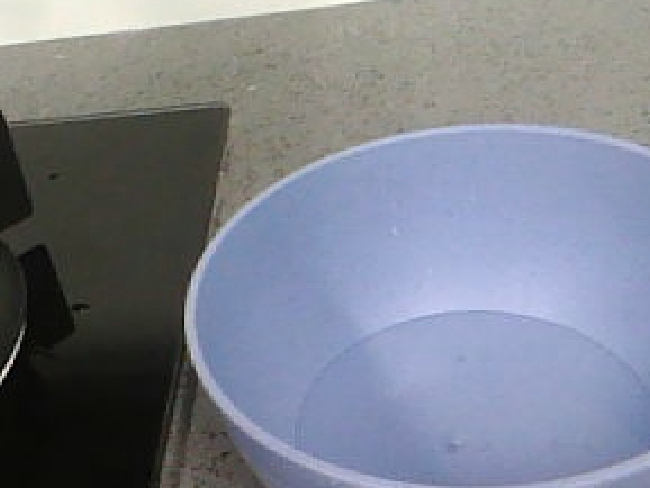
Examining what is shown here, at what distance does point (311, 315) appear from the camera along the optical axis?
35.5cm

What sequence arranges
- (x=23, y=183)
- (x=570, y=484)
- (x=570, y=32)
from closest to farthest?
(x=570, y=484), (x=23, y=183), (x=570, y=32)

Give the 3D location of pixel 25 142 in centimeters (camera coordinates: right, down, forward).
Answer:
(-14.4, -4.9, 52.2)

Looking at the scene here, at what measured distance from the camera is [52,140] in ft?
1.707

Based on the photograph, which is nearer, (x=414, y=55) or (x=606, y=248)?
(x=606, y=248)

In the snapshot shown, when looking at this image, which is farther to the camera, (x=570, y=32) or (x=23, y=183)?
(x=570, y=32)

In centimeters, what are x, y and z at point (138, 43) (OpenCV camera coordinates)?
(-10.1, -10.9, 59.8)

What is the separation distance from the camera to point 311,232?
0.347 meters

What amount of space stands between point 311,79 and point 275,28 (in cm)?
6.3

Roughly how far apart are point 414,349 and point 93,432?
0.111 meters

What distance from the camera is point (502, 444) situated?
0.335 m

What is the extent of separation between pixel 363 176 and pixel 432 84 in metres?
0.181

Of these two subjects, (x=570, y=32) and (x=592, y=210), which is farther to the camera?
(x=570, y=32)

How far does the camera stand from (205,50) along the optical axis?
582 mm

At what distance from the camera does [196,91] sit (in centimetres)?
54.8

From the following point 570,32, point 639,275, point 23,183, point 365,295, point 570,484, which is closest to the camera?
point 570,484

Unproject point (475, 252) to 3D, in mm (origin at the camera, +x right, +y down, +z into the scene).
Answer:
(50, 3, 380)

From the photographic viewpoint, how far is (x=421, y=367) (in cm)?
36.3

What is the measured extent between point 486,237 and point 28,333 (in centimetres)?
17.1

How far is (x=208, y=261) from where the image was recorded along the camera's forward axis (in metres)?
0.311

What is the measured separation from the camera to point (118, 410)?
36.7 cm

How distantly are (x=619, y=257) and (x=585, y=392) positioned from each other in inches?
1.68

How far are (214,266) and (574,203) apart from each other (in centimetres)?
11.7
